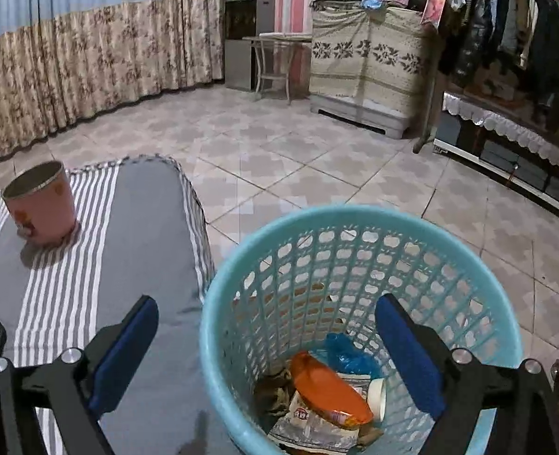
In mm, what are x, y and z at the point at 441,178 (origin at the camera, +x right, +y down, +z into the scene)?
(893, -254, 1388)

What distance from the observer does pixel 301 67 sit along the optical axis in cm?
221.2

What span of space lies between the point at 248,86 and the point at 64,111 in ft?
5.519

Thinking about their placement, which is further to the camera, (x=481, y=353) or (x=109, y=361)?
(x=481, y=353)

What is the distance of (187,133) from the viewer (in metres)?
1.666

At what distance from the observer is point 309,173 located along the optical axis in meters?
1.328

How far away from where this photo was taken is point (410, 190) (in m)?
1.272

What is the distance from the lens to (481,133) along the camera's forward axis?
54.87 inches

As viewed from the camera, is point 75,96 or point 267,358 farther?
point 75,96

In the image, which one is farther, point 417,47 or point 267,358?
point 417,47

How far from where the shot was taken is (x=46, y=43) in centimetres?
125.3

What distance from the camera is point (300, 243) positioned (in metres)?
0.270

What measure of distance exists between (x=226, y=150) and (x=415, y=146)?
1158mm

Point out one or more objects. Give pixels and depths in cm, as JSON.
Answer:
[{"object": "striped grey cloth", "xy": [152, 207], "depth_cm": 29.3}, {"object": "turquoise basket", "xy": [358, 230], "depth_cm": 28.0}, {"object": "pale cup", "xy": [377, 392], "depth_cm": 29.2}, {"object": "orange wrapper", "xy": [330, 392], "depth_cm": 28.7}]

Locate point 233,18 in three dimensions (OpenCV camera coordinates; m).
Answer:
(-0.412, -1.958, 2.176)

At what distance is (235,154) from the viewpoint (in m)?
1.450

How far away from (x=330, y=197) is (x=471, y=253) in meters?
0.971

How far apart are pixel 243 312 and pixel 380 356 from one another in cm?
23.0
